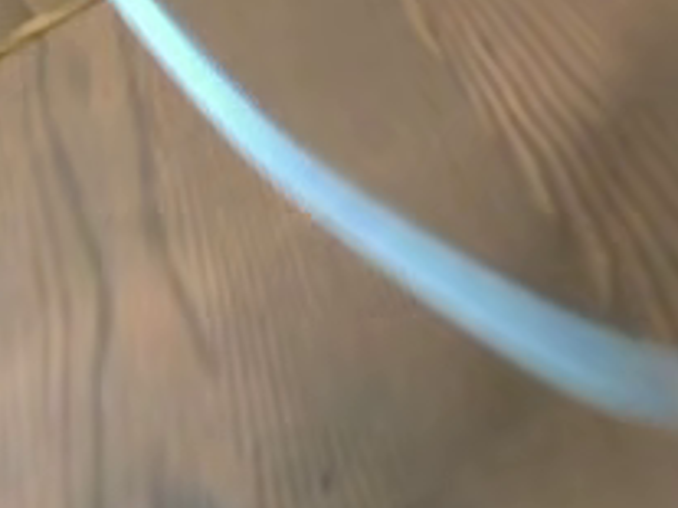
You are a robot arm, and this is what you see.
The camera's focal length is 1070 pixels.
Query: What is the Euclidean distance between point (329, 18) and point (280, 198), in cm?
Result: 15.9 cm
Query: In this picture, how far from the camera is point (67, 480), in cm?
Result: 54.2 cm
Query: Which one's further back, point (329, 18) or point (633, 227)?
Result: point (329, 18)
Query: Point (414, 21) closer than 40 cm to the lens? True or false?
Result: false
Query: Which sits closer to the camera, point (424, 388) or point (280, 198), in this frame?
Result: point (424, 388)
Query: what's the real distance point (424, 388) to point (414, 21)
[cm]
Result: 27.1 cm
